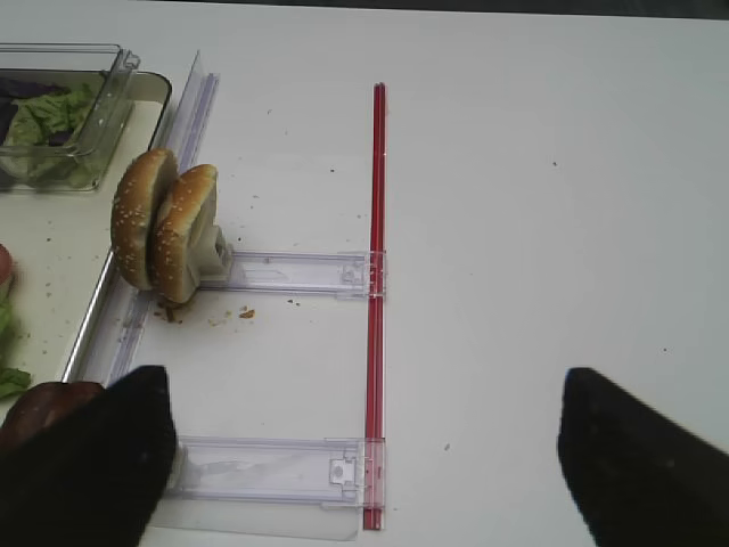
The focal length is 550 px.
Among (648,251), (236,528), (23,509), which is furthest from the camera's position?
(648,251)

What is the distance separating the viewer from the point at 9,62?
49.2 centimetres

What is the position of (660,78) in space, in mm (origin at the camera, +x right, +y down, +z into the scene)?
(289, -176, 555)

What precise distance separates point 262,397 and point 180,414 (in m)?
0.050

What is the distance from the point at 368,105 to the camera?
52.2 cm

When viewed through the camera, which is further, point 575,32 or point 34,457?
point 575,32

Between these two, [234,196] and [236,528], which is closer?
[236,528]

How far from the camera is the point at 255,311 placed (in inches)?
15.24

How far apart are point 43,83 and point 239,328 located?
0.997ft

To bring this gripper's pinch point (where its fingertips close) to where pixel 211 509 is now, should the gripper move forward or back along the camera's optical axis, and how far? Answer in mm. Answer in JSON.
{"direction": "forward", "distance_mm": 191}

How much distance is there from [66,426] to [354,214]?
36.0cm

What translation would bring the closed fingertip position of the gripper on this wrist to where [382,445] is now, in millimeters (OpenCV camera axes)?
(9, 80, 214)

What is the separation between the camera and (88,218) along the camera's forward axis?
0.433 m

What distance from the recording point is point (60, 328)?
1.227ft

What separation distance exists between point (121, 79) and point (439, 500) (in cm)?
41.2

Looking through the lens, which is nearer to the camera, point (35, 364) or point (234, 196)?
point (35, 364)

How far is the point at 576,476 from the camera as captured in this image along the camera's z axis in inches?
4.37

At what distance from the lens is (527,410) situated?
35.0cm

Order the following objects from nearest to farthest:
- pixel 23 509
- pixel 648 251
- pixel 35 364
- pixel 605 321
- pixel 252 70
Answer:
pixel 23 509 → pixel 35 364 → pixel 605 321 → pixel 648 251 → pixel 252 70

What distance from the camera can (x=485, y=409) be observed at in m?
0.349

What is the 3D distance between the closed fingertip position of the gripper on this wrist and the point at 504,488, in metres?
0.239

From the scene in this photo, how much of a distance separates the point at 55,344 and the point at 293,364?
0.156m

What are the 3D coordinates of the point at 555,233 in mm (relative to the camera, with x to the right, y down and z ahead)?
(147, -18, 436)

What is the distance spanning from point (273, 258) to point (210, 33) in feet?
0.999

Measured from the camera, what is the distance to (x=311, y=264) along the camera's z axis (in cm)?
41.2

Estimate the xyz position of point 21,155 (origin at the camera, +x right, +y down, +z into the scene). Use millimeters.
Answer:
(-261, -76, 423)

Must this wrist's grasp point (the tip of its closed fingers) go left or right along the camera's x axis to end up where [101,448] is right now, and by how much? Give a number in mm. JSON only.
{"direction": "left", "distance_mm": 43}
